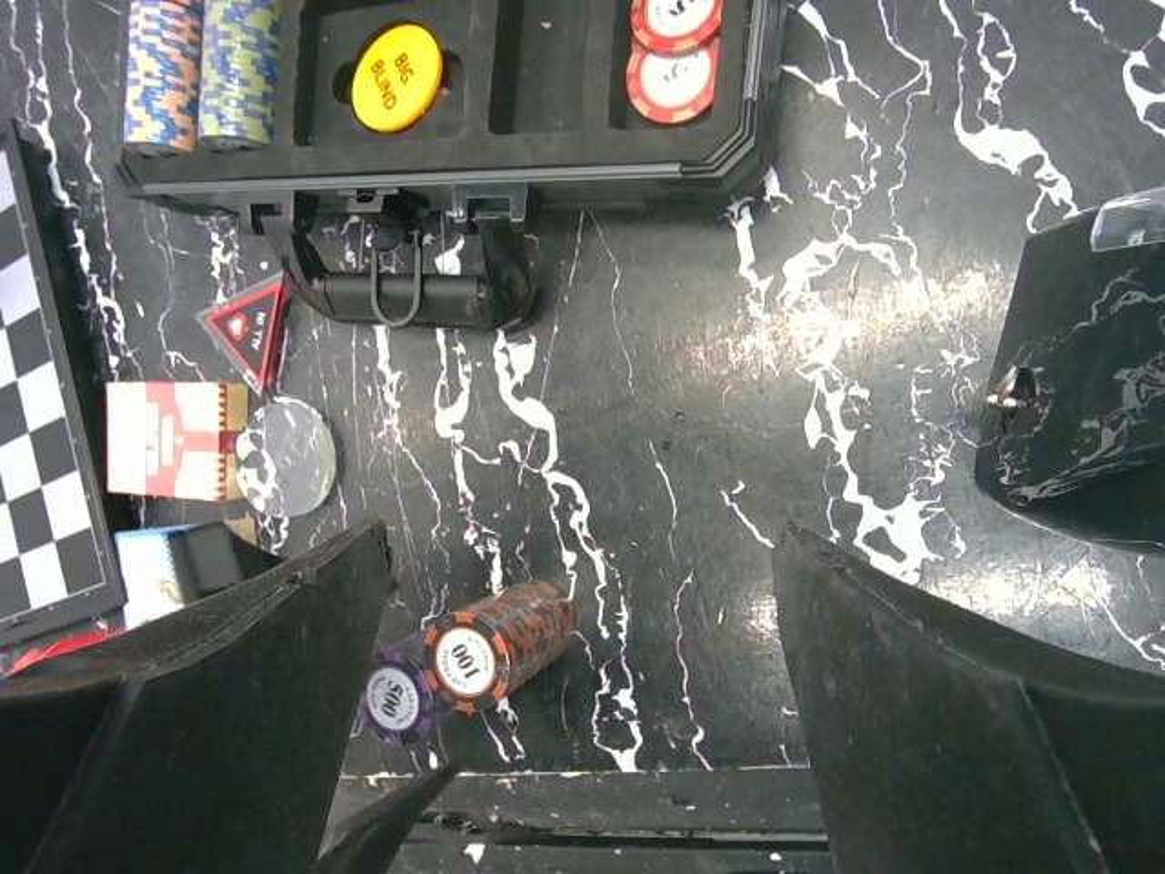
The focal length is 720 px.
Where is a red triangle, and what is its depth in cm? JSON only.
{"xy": [252, 325], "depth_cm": 39.6}
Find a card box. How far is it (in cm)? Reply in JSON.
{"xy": [173, 437], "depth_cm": 40.2}
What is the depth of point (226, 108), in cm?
32.1
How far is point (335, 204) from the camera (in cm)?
34.2
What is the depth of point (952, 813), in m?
0.076
